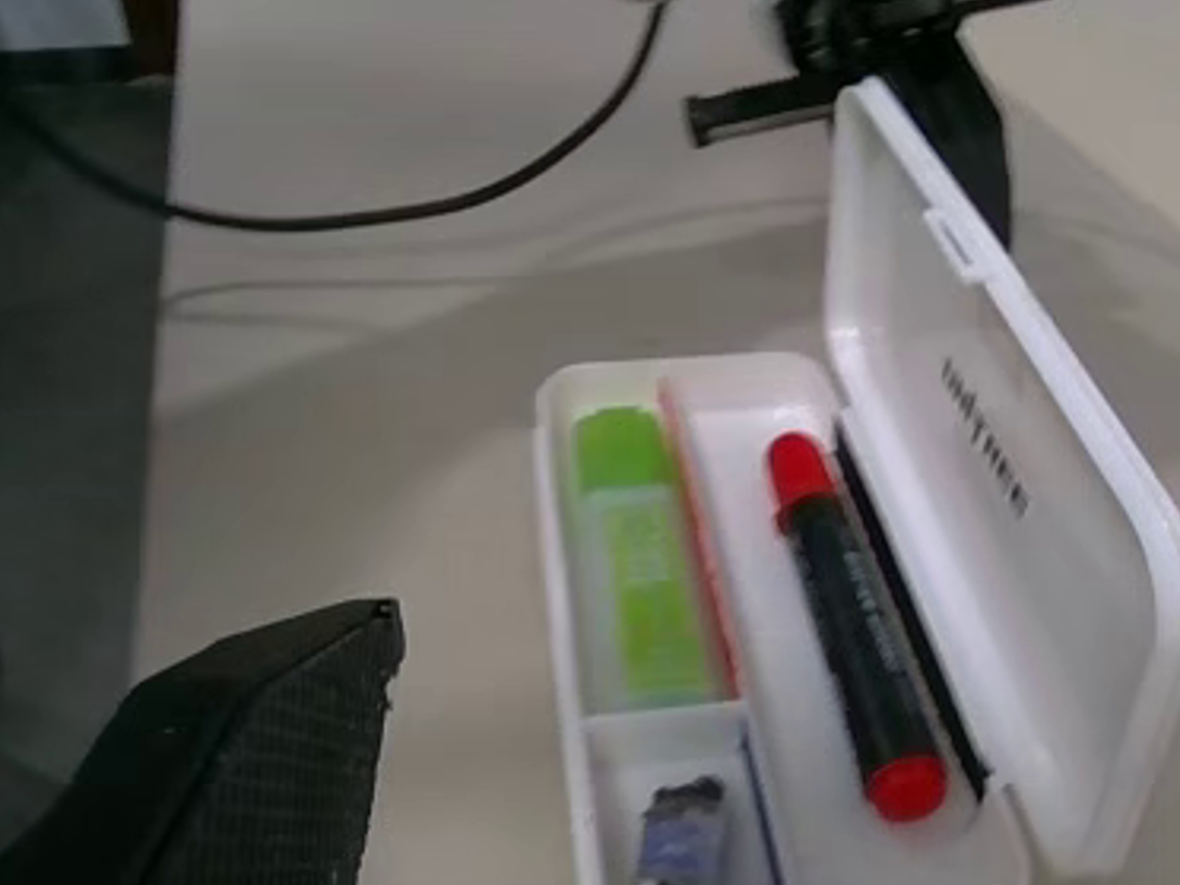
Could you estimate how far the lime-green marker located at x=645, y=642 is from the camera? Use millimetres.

289 millimetres.

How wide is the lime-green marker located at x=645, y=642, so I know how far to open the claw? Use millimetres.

Something like 28 millimetres.

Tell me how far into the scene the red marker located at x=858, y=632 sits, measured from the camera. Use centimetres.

About 29 centimetres.

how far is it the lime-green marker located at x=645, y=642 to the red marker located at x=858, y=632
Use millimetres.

Around 49 millimetres.

